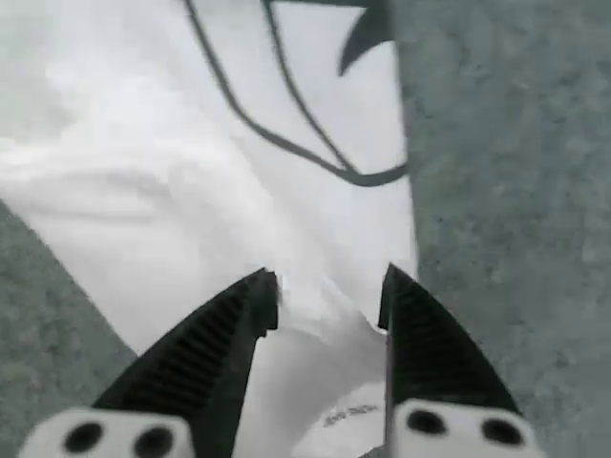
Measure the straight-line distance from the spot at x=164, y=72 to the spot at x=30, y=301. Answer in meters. In the real scene, the spot at x=164, y=72 and the spot at x=30, y=301 are separated by 0.097 meters, point to point.
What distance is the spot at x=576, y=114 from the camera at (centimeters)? In this image, the depth of the spot at x=576, y=114 is roughly 16.3 centimeters.
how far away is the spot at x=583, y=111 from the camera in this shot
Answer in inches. The distance from the camera to the spot at x=583, y=111 is 6.4 inches.
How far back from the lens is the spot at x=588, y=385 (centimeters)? Measured from the camera, the spot at x=588, y=385 is 22.9 centimeters away.
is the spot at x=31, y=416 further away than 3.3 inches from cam Yes.
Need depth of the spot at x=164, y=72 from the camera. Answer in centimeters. The distance from the camera to the spot at x=164, y=72 is 13.6 centimeters.
